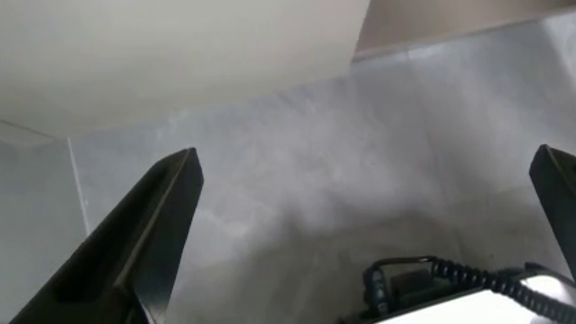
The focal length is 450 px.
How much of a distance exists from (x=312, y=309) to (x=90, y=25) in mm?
507

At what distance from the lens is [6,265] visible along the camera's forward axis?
51.7cm

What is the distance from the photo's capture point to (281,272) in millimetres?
704

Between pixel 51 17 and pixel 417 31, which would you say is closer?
pixel 51 17

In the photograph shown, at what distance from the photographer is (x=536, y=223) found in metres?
0.707

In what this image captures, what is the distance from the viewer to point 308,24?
1.490ft

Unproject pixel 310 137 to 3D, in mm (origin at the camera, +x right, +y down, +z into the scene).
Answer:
(39, -38, 729)

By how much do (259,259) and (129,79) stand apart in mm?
343

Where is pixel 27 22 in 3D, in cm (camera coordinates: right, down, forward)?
(-18.3, -9.8, 34.3)

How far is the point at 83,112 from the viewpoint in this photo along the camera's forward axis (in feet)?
1.826

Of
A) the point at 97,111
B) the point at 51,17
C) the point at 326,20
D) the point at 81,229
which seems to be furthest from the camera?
the point at 81,229

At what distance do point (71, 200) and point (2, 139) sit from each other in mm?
153

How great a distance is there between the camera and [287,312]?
2.283 ft

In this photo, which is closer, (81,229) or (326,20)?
(326,20)

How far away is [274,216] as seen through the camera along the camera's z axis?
2.344 feet

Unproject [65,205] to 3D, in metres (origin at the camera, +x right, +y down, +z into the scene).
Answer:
(-0.315, 0.064, 0.676)

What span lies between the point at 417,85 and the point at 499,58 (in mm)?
151

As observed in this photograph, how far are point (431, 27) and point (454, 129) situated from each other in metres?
0.202

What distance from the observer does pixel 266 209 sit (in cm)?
71.6

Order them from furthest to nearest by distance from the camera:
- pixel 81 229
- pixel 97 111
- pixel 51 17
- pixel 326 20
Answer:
1. pixel 81 229
2. pixel 97 111
3. pixel 326 20
4. pixel 51 17

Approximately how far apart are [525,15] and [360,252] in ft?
1.380

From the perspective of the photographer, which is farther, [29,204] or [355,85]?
[355,85]

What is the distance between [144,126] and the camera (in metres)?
0.731
